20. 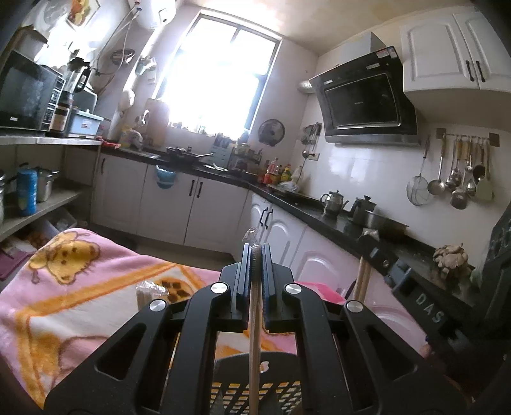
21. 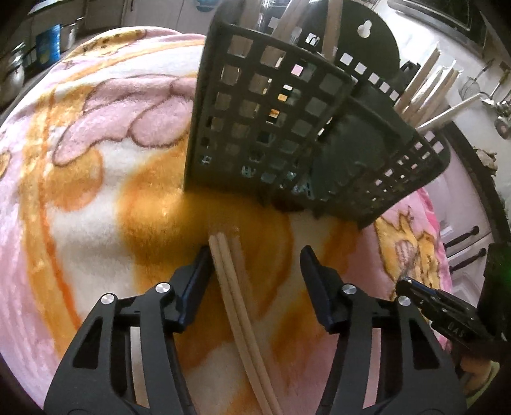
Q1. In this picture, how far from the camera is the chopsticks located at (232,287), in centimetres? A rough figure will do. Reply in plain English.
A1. 11 centimetres or so.

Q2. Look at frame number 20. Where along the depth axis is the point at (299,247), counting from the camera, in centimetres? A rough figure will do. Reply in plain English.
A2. 85 centimetres, roughly.

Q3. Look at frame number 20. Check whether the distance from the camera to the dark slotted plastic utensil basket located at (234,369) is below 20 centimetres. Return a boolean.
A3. True

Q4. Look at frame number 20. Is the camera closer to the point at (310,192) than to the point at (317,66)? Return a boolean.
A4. True

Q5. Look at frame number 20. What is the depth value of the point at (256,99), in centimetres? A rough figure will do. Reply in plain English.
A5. Maybe 204 centimetres.

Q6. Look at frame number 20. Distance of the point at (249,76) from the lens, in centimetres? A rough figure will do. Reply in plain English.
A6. I'd say 196 centimetres.

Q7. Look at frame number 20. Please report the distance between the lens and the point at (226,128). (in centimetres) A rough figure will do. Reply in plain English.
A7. It's about 202 centimetres away.

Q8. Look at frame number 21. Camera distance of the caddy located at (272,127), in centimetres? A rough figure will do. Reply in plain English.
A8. I'd say 9 centimetres.

